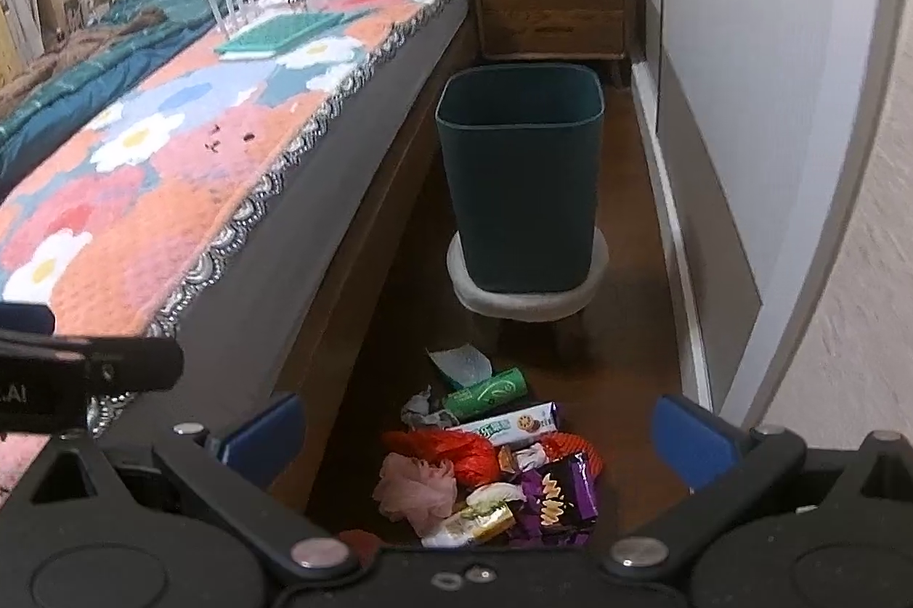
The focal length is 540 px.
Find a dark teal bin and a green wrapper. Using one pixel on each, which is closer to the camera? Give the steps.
Dark teal bin: at (520, 132), depth ≈ 65.4 cm
Green wrapper: at (484, 397), depth ≈ 88.7 cm
Comparison: 65.4 < 88.7
Closer to the camera: dark teal bin
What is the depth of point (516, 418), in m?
0.832
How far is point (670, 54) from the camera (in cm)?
107.0
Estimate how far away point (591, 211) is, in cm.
75.7
